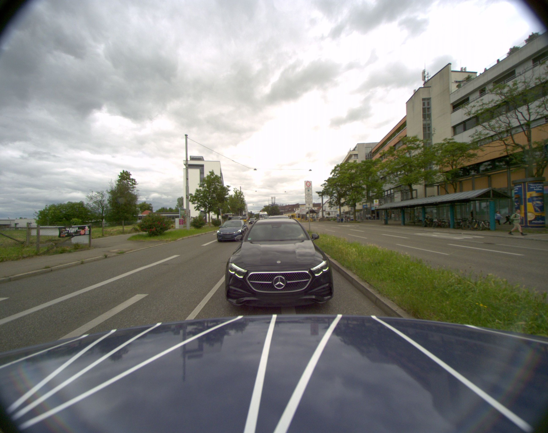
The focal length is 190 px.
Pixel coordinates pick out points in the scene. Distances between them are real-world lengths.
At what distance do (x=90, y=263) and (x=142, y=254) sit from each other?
2117 mm

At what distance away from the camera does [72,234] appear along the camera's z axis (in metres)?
9.35

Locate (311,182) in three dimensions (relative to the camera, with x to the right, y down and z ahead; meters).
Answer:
(2.75, -2.71, 14.50)

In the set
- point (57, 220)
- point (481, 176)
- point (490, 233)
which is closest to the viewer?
point (490, 233)

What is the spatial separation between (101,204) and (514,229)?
214 feet

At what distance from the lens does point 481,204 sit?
83.8 feet

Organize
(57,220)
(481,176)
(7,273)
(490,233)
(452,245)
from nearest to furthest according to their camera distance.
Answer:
(7,273), (452,245), (490,233), (481,176), (57,220)

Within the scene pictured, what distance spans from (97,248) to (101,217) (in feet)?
142

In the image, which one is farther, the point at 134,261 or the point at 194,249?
the point at 194,249

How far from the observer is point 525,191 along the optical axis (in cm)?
1494

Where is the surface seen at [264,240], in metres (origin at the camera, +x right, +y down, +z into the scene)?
(-0.32, 0.64, 5.58)

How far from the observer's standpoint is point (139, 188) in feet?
179

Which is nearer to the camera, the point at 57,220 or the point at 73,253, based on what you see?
the point at 73,253

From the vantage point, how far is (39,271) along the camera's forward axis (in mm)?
6443

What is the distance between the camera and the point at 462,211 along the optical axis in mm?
27669

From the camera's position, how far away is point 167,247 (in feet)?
39.1

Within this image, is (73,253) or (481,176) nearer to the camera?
(73,253)

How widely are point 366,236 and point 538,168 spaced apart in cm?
1697

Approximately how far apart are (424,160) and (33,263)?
37517mm

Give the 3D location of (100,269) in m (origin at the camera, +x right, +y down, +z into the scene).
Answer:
(-6.23, 1.82, 6.88)

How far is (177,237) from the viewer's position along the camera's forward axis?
1522 centimetres

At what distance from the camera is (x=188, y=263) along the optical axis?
7283 mm

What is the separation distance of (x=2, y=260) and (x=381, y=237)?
20093mm
